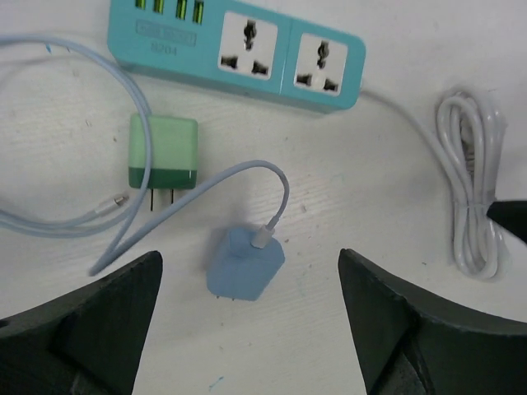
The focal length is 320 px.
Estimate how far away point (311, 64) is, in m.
0.207
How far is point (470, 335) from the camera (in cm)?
5.5
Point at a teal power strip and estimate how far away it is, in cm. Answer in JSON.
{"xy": [227, 45], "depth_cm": 19.1}
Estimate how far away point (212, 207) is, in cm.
23.7
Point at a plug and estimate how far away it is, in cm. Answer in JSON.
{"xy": [242, 269], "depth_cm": 22.0}
